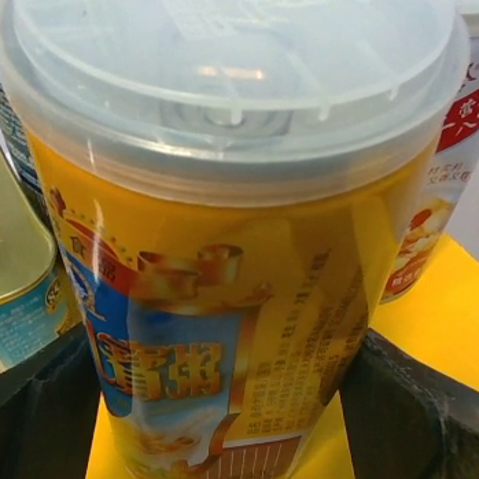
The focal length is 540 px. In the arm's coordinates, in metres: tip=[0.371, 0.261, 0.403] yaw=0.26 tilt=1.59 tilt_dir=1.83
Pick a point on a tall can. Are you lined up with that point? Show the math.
Tall can: pixel (234, 92)
Going straight down, the gripper lands at: (222, 329)
Offset right in the picture ≈ 0.002 m
Offset up in the picture ≈ -0.028 m, after correcting for the viewing angle (in raw pixels, the point is above the landing spot)
Picture right, in the arm's axes = (cos(yaw), sin(yaw)) = (cos(0.26), sin(0.26)) = (0.966, 0.257)
Picture up, in the arm's axes = (-sin(yaw), cos(yaw)) = (-0.257, 0.966)
Move = offset right × picture right + offset up × picture up = 0.002 × (0.966, 0.257) + (-0.028) × (-0.257, 0.966) = (0.009, -0.027) m
Goal = tip + move = (0.371, 0.261) + (0.009, -0.027) = (0.380, 0.234) m
Distance to move = √(0.009² + (-0.027)²) = 0.028 m
Lined up (within 0.02 m)? 0.028 ≥ 0.02, so no
